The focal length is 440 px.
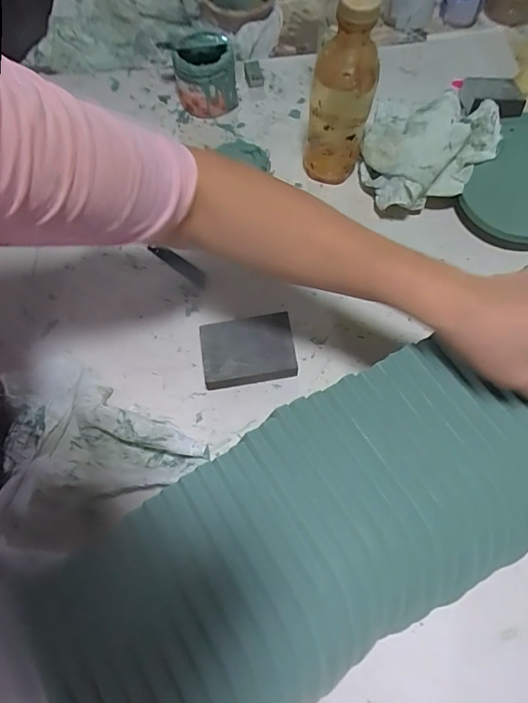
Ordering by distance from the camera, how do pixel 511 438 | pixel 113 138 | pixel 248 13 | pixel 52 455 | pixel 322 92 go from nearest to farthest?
pixel 113 138 → pixel 511 438 → pixel 52 455 → pixel 322 92 → pixel 248 13

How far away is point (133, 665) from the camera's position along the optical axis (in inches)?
11.20

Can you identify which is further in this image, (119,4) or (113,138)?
(119,4)

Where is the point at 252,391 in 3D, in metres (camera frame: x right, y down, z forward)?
(-0.013, 0.044, 0.485)

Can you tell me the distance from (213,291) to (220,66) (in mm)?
318

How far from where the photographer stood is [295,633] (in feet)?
0.949

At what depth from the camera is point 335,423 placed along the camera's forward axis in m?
0.337

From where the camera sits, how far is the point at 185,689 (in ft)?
0.913

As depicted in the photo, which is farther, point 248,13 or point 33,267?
point 248,13

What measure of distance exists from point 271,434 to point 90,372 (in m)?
0.260

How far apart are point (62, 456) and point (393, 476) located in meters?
0.316

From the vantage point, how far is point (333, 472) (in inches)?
12.78

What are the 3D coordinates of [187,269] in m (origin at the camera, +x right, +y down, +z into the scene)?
(-0.095, -0.102, 0.552)

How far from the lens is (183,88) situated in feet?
2.054

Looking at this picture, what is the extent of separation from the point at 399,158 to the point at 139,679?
1.808 feet

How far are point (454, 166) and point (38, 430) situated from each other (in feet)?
1.806

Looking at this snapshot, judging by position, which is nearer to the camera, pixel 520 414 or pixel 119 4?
pixel 520 414

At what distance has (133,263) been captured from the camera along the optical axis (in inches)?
22.02

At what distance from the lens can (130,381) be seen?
0.492 meters

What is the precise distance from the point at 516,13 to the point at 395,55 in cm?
23.8

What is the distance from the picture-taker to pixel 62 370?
0.487 m

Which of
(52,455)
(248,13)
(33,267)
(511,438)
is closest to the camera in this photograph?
(511,438)

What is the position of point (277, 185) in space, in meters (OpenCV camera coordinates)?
(0.010, -0.124, 0.333)
